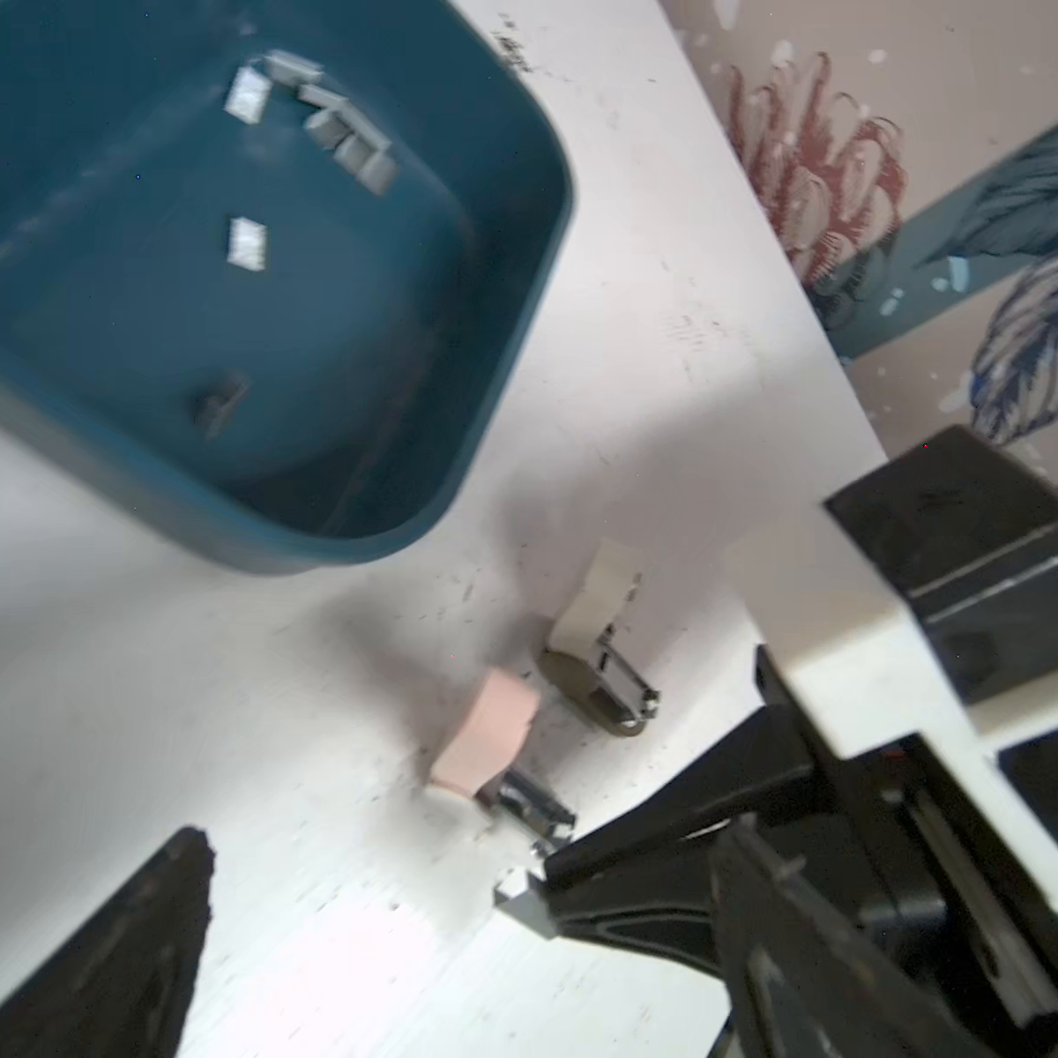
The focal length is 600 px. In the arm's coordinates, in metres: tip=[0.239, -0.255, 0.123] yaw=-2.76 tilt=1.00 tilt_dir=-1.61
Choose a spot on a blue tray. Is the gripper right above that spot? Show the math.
Blue tray: at (41, 167)
Going straight down, the gripper lands at: (251, 831)
Error right in the image ≈ -0.095 m
Error up in the image ≈ 0.179 m
Image right, in the arm's axes = (cos(yaw), sin(yaw)) = (cos(-2.76), sin(-2.76)) = (-0.928, -0.372)
Image up, in the arm's axes = (-sin(yaw), cos(yaw)) = (0.372, -0.928)
Move = error right * image right + error up * image up = -0.095 * (-0.928, -0.372) + 0.179 * (0.372, -0.928) = (0.155, -0.131) m
Target = tip + move = (0.239, -0.255) + (0.155, -0.131) = (0.394, -0.386) m
Distance to move = sqrt(0.155^2 + (-0.131)^2) = 0.203 m
Lined up (within 0.02 m)? 0.203 >= 0.02, so no
